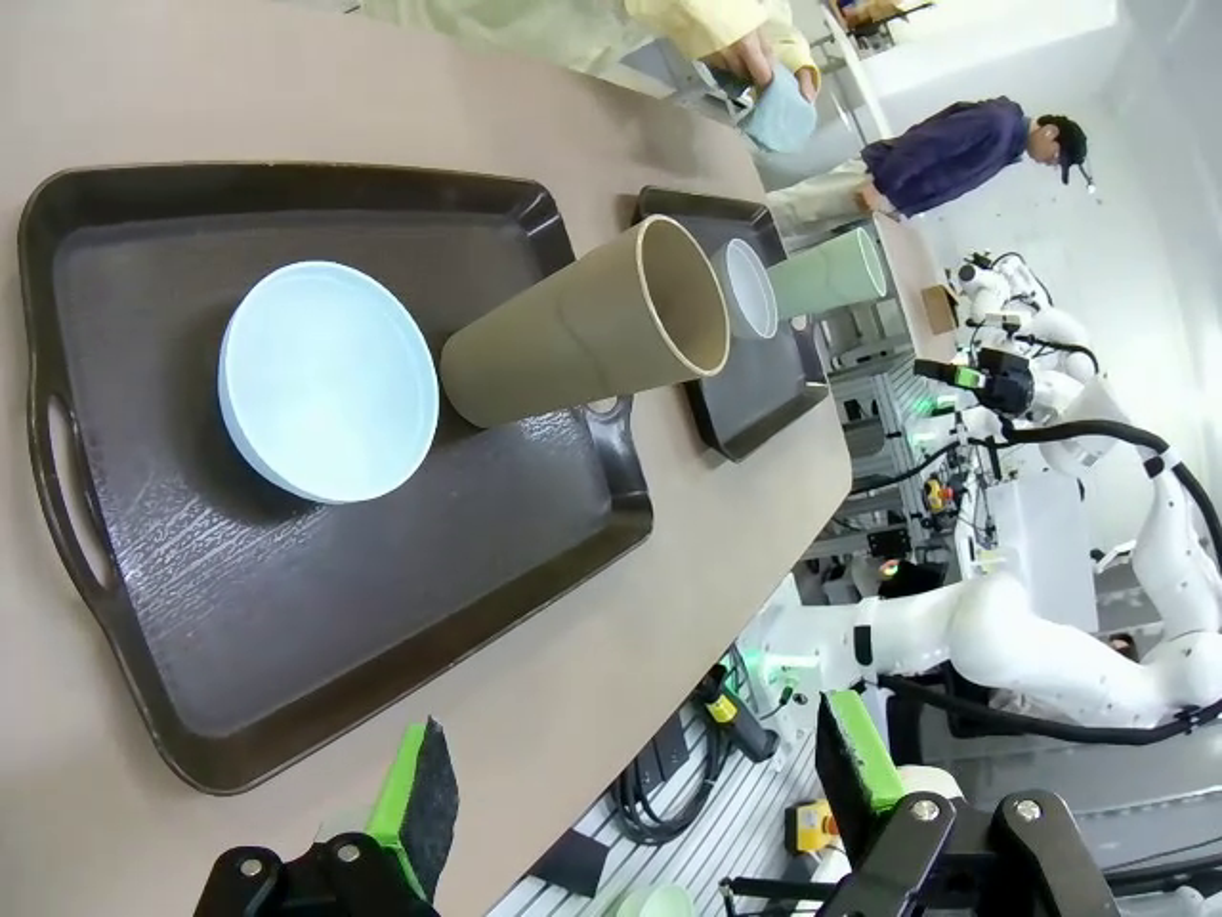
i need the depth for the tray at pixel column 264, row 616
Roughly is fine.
Roughly 0.30 meters.
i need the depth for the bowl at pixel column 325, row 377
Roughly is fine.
Roughly 0.31 meters.
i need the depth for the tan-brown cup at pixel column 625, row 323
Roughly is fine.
Roughly 0.32 meters.
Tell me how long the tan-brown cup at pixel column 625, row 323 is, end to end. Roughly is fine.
Maybe 0.17 meters.
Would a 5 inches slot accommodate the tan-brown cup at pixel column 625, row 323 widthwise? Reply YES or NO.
YES
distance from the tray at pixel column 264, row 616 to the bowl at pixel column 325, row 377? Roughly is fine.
Around 0.12 meters.
